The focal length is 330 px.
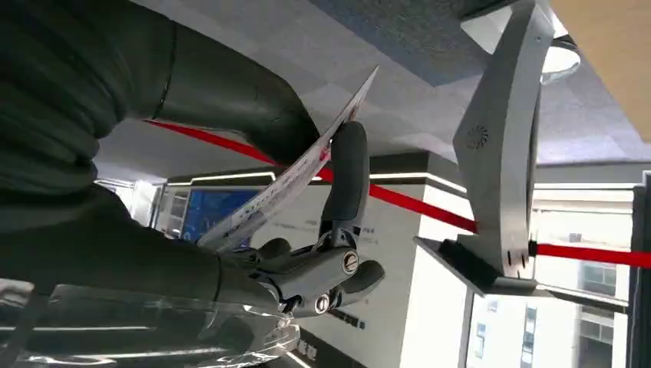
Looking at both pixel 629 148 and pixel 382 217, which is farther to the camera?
pixel 382 217

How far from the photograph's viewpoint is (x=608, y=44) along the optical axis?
0.909 ft

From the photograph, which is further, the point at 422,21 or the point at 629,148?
the point at 629,148

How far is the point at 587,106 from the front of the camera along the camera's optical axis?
182.6 cm

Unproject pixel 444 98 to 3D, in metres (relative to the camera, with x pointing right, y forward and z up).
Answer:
(0.742, 2.070, 0.551)

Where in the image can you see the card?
(288, 179)

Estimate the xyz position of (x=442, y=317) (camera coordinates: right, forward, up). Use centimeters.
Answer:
(114.8, 325.8, -128.9)

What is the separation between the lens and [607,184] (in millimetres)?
2655

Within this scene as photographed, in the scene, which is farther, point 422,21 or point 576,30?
point 422,21

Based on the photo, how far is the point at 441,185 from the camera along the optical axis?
3273 millimetres

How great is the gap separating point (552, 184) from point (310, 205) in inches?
103.45

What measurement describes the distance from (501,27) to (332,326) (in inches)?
123.19

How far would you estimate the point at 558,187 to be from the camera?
2.93m

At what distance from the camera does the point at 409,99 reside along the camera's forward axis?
2.17 m

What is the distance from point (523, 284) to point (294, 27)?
1.48 m

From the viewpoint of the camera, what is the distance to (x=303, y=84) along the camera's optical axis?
2.25 m

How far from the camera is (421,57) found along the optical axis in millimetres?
1687

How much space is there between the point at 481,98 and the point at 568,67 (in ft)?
2.08
